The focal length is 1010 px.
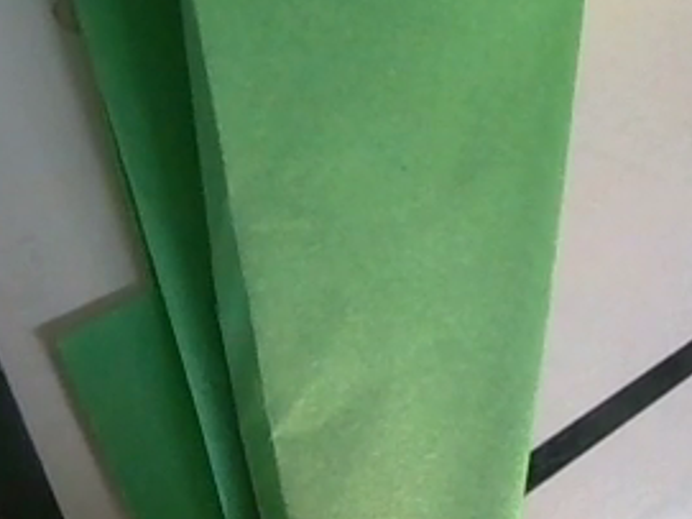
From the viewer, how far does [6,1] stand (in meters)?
0.064

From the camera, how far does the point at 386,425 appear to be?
8.3 centimetres

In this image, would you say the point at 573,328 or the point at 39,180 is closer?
the point at 39,180

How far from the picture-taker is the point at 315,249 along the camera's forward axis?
0.077 m

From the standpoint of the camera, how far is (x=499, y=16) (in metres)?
0.085

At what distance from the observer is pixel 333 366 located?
7.9 cm

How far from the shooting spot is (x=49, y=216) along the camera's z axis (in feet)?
0.219

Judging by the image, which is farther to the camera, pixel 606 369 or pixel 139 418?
pixel 606 369

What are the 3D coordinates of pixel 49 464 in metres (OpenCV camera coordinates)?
(-0.019, 0.014, 0.068)

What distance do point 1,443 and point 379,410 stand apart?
0.029 m

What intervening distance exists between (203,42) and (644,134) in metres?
0.051

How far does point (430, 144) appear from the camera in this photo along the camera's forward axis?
82 millimetres

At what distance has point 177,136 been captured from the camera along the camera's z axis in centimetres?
7.1

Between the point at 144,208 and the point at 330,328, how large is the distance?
1.8cm

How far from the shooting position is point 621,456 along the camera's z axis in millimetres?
105

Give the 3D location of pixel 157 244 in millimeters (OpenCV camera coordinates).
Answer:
(-13, -1, 70)

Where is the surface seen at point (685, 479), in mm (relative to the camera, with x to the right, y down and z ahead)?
(40, 26, 113)

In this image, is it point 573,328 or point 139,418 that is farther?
point 573,328

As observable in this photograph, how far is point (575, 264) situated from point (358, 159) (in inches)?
1.18

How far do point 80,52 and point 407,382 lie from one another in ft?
0.118
